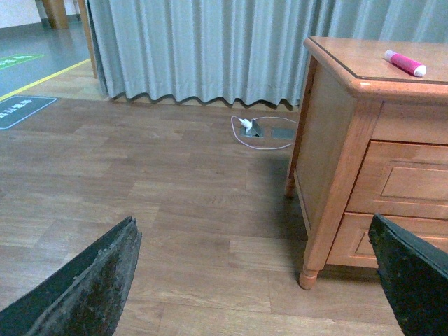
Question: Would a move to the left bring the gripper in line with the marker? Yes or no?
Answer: no

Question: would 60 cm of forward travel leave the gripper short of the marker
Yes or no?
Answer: no

